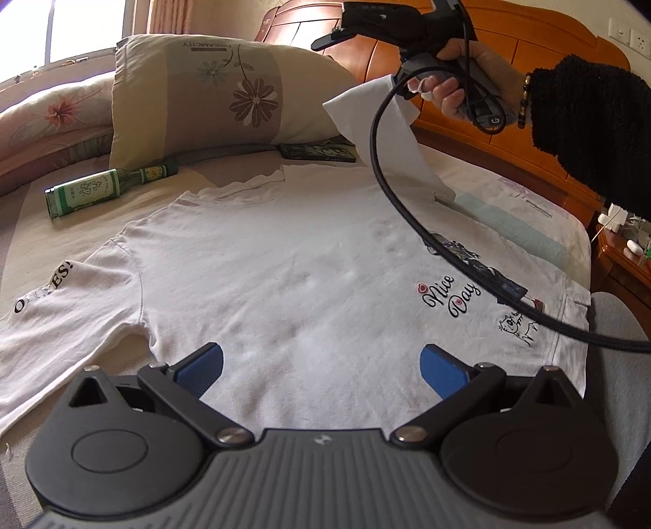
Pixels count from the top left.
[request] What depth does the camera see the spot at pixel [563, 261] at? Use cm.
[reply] Roughly 39.6 cm
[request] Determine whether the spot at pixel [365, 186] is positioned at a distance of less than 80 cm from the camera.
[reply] Yes
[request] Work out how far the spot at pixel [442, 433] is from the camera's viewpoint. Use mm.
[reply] Roughly 61 mm
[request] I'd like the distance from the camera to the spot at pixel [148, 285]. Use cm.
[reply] Roughly 25.3 cm
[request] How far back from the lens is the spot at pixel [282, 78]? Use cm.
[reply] Roughly 55.0 cm
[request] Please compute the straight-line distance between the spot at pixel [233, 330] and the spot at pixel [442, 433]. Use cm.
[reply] Roughly 19.5 cm
